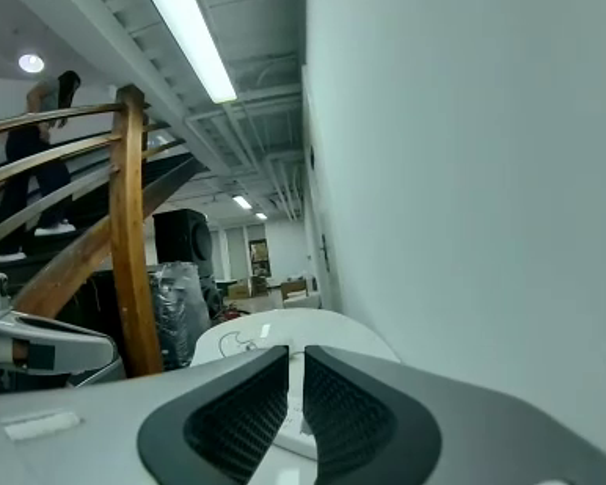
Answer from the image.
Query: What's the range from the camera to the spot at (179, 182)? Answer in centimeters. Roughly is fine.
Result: 213
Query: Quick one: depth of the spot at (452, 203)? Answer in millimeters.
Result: 258
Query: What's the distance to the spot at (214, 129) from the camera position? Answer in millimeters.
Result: 2394
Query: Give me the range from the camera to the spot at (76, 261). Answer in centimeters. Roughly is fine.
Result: 92
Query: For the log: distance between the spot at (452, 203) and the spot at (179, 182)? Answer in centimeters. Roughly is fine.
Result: 239
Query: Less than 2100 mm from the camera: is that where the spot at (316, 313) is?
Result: yes
